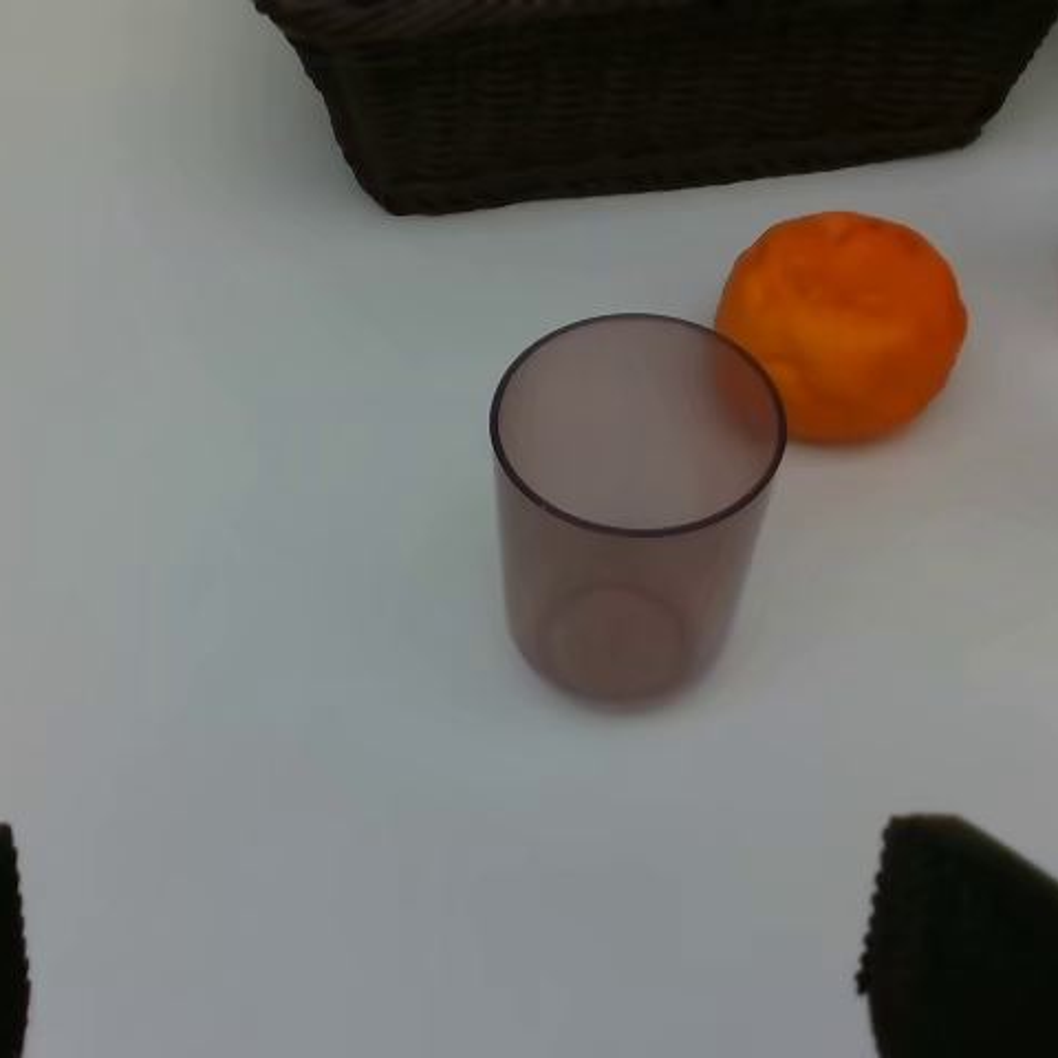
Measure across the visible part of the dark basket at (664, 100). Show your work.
Real span ≈ 24.7 cm
Edge pixels: (327, 108), (999, 108)
Span in pixels = 999 − 327 = 672 px
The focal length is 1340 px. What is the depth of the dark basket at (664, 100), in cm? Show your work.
Depth = focal length × real span / span in pixels = 1340 × 24.7 / 672 = 49.3 cm
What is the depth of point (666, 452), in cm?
37.8
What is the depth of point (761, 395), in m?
0.33
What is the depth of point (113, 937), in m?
0.37
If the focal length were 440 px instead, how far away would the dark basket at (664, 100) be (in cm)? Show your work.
Depth = focal length × real span / span in pixels = 440 × 24.7 / 672 = 16.2 cm
